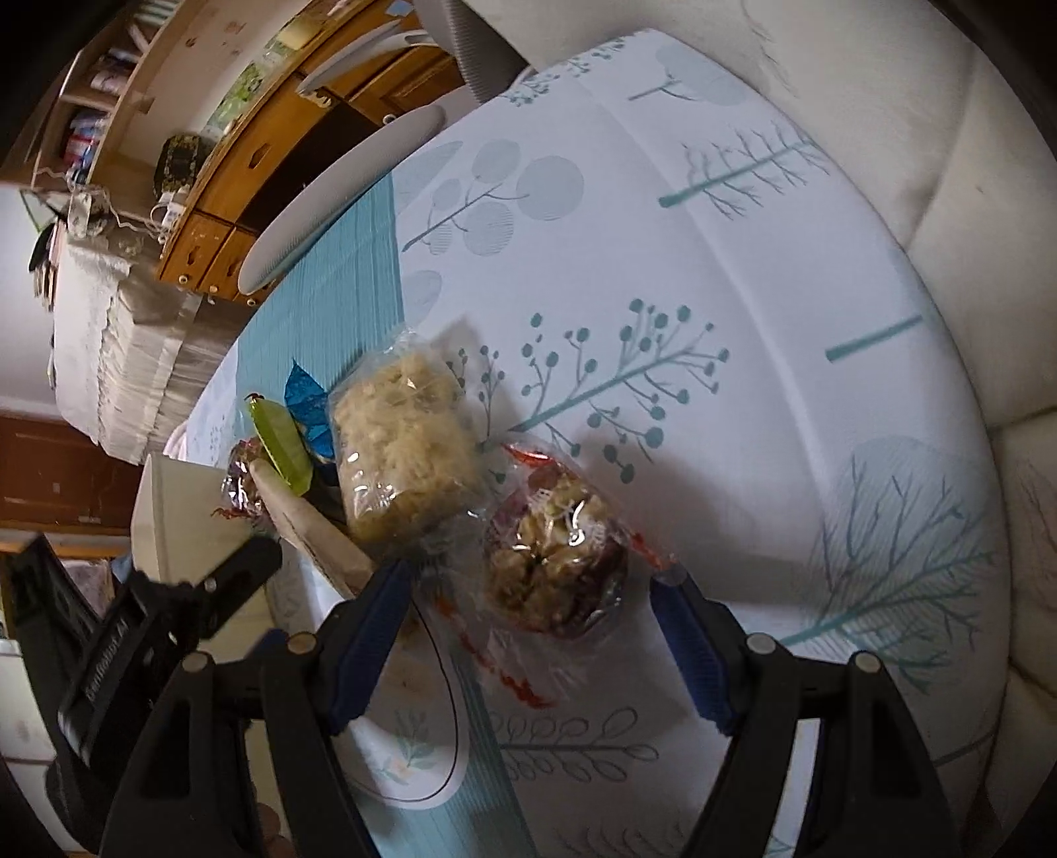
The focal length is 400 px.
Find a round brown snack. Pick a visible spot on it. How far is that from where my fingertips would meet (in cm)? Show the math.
Where the fingertips would meet: pixel (533, 566), depth: about 12.9 cm
Round brown snack: pixel (555, 555), depth: about 11.1 cm
Forward = object depth - fingertip depth = 11.1 - 12.9 = -1.8 cm
Right of the fingertips: about 0.6 cm
Down from the fingertips: about -0.8 cm
Distance = sqrt(forward^2 + right^2 + down^2) = sqrt((-1.8)^2 + 0.6^2 + (-0.8)^2) = 2.1 cm
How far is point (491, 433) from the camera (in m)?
0.161
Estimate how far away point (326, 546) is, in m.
0.146
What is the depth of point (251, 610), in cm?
22.7
